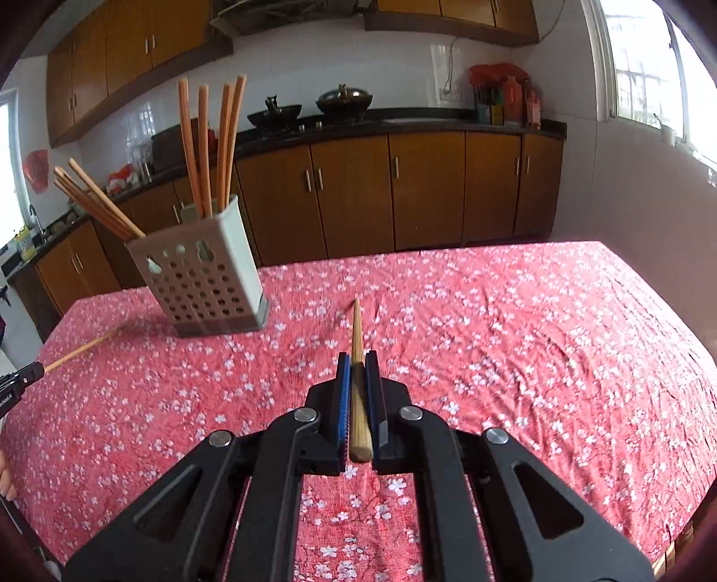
**Question:** I'd like the distance from the camera to the perforated holder at (201, 278).
**Answer:** Depth: 26cm.

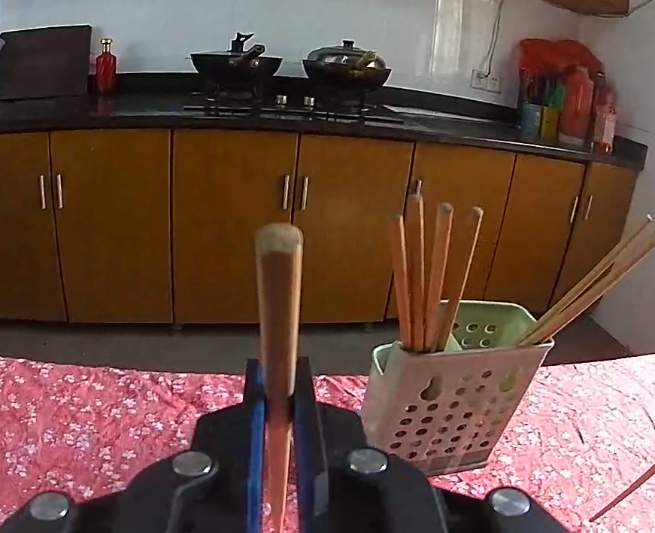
**Question:** I'd like the distance from the camera to the red floral cloth at (16, 446).
**Answer:** Depth: 32cm.

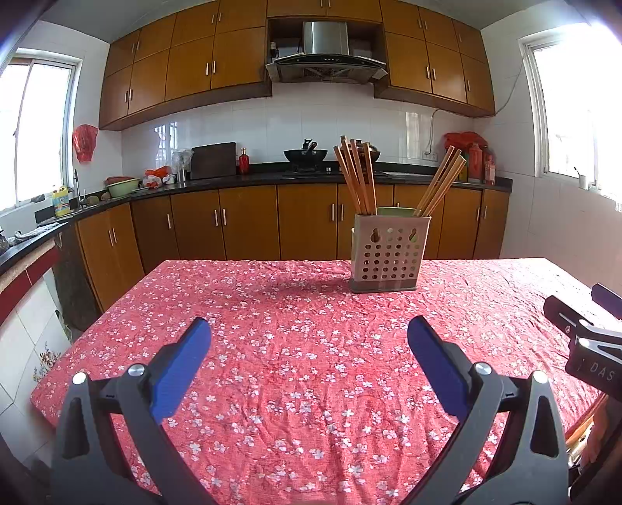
**Question:** I'd like the distance from the camera to pixel (326, 164).
**Answer:** Depth: 182cm.

